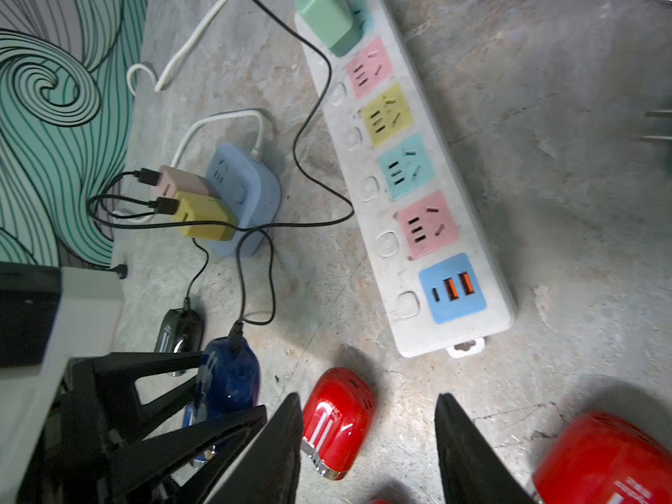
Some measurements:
Q: The gripper needs to line up with the yellow adapter seen at (198, 207); what side-to-side move does that take? Tell me briefly.
A: It's 6.1 inches to the left.
Q: Operator check: the pale plastic power strip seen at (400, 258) left or right of TCP? Tell me briefly.
A: From what I can see, right.
